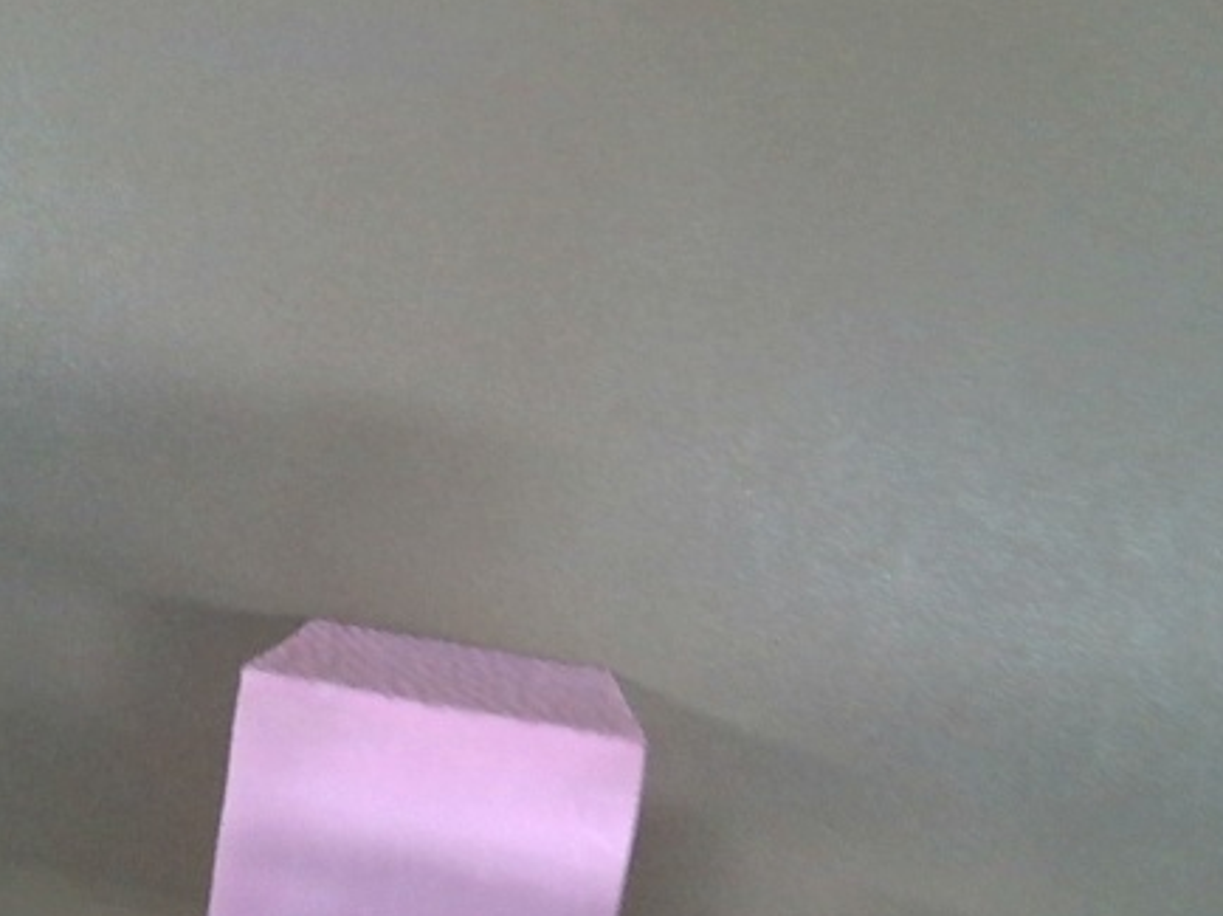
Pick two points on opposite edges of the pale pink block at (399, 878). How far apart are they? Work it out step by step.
Physical size: about 5.8 cm
Edges: (218, 847), (615, 915)
Size in pixels = sqrt((615 - 218)^2 + (915 - 847)^2) = 403 px
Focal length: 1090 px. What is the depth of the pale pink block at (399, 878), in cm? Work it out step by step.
Distance from the camera = focal length * physical size / size in pixels = 1090 * 5.8 / 403 = 15.7 cm
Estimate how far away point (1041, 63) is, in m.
0.20
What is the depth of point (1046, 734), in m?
0.21
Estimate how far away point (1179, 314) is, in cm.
20.8
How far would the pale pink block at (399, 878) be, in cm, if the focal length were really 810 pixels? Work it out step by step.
Distance from the camera = focal length * physical size / size in pixels = 810 * 5.8 / 403 = 11.7 cm
